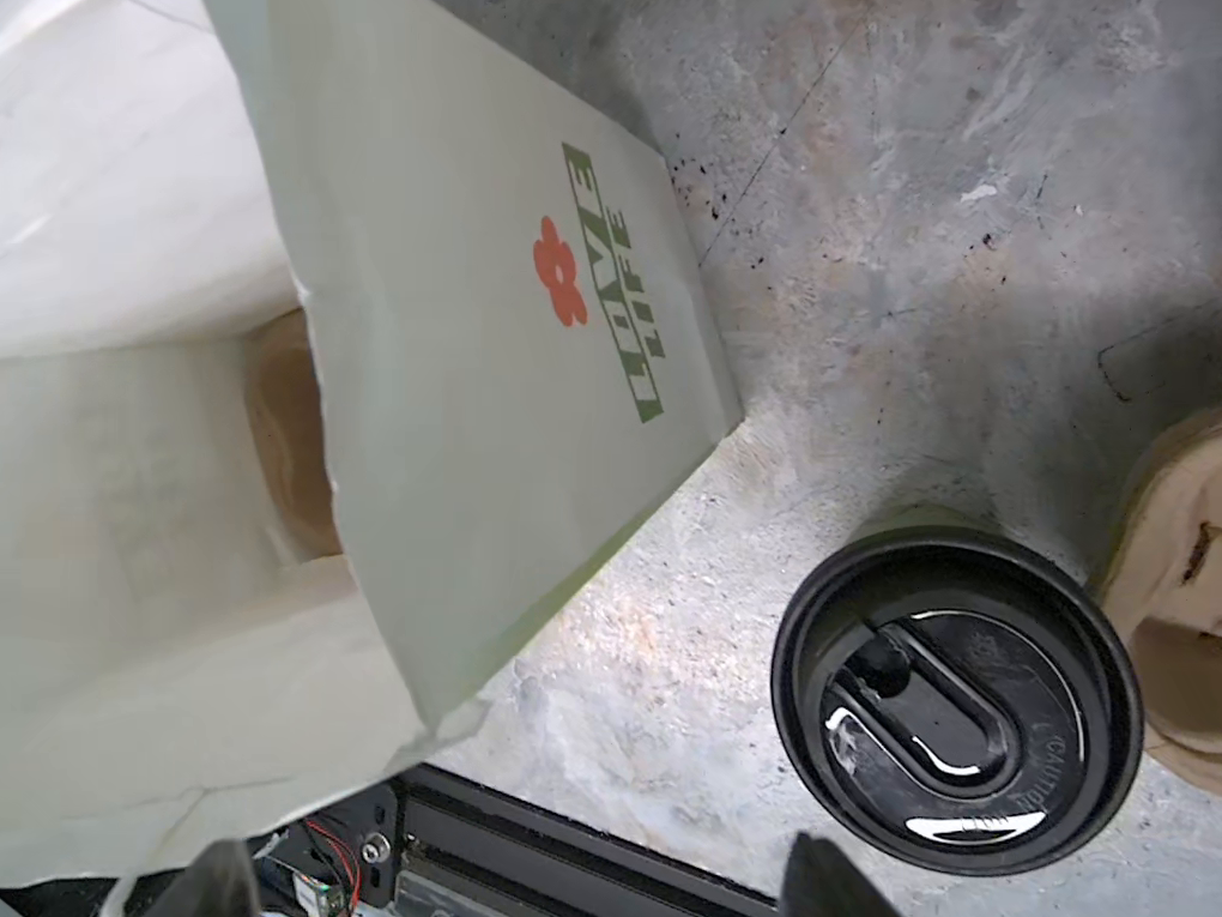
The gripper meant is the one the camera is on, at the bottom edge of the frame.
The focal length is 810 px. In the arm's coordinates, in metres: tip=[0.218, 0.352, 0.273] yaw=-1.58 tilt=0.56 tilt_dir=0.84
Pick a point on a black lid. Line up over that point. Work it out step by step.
Black lid: at (956, 707)
Spot straight below the gripper: (781, 489)
Gap right in the image: about 0.057 m
Gap up in the image: about -0.028 m
Image right, in the arm's axes = (cos(yaw), sin(yaw)) = (cos(-1.58), sin(-1.58)) = (-0.009, -1.000)
Image up, in the arm's axes = (-sin(yaw), cos(yaw)) = (1.000, -0.009)
Move = gap right * image right + gap up * image up = 0.057 * (-0.009, -1.000) + (-0.028) * (1.000, -0.009) = (-0.029, -0.057) m
Target = tip + move = (0.218, 0.352) + (-0.029, -0.057) = (0.189, 0.295) m
Distance to move = sqrt((-0.029)^2 + (-0.057)^2) = 0.064 m
Lined up before the move (within 0.02 m)? 0.064 >= 0.02, so no
